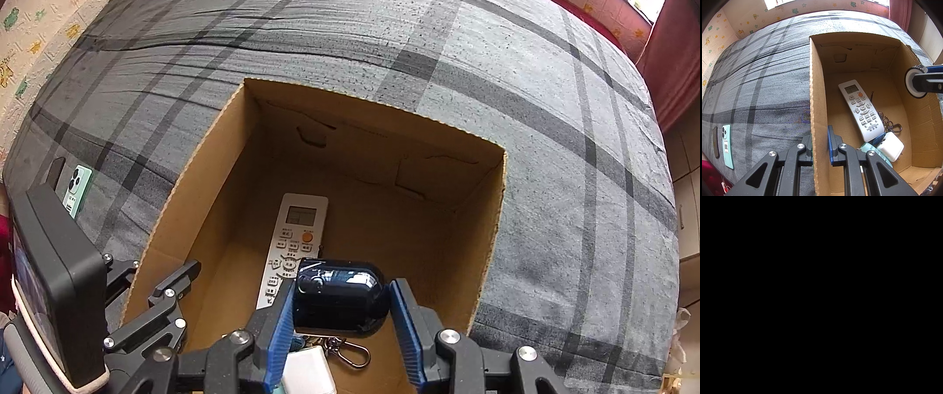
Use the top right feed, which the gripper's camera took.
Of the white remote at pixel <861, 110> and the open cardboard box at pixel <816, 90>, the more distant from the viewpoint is the white remote.
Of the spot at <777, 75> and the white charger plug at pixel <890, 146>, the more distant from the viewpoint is the spot at <777, 75>.
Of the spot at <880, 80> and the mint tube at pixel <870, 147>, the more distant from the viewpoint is the spot at <880, 80>.
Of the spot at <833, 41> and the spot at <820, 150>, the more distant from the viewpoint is the spot at <833, 41>.
